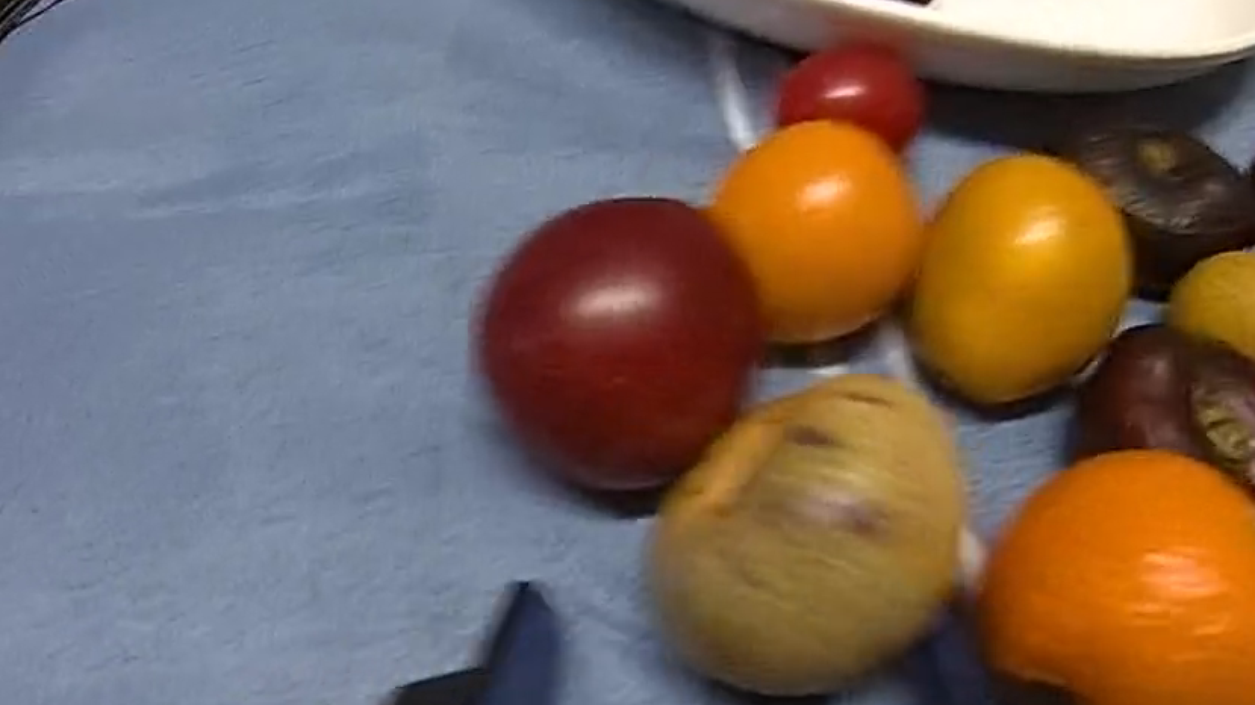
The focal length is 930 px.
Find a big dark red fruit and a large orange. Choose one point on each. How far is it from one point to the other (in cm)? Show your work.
Big dark red fruit: pixel (618, 341), depth ≈ 11.7 cm
Large orange: pixel (1145, 602), depth ≈ 9.5 cm
Difference across the image ≈ 6.7 cm
Depth difference = 11.7 − 9.5 = 2.2 cm
Total distance = √(difference across the image² + depth difference²) = √(6.7² + 2.2²) = 7.1 cm
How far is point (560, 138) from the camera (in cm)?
18.5
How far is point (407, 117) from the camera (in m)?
0.186
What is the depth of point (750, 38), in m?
0.211
